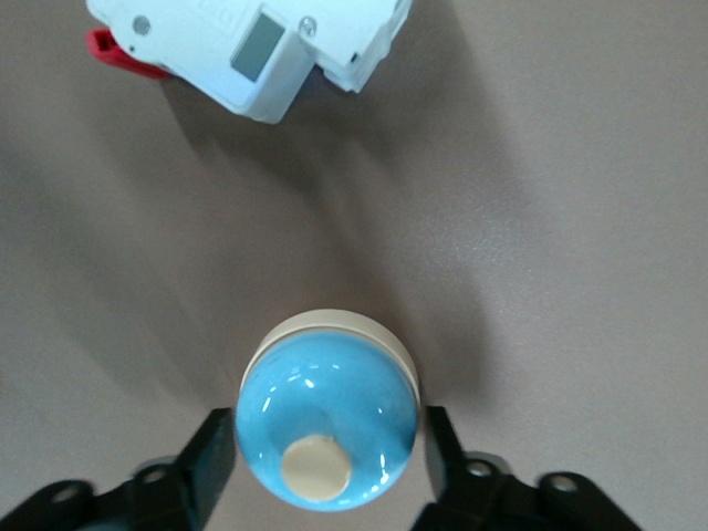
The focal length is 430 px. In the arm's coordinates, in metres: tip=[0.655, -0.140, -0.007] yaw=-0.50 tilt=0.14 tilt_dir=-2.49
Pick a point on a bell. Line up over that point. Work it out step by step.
Bell: pixel (328, 425)
Where the gripper would land: (328, 423)
Offset right in the image ≈ 0.005 m
Offset up in the image ≈ 0.028 m
Image right, in the arm's axes = (cos(yaw), sin(yaw)) = (cos(-0.50), sin(-0.50)) = (0.878, -0.479)
Image up, in the arm's axes = (-sin(yaw), cos(yaw)) = (0.479, 0.878)
Move = offset right × image right + offset up × image up = 0.005 × (0.878, -0.479) + 0.028 × (0.479, 0.878) = (0.018, 0.022) m
Goal = tip + move = (0.655, -0.140) + (0.018, 0.022) = (0.673, -0.118) m
Distance to move = √(0.018² + 0.022²) = 0.028 m
Lined up already (within 0.02 m)? 0.028 ≥ 0.02, so no
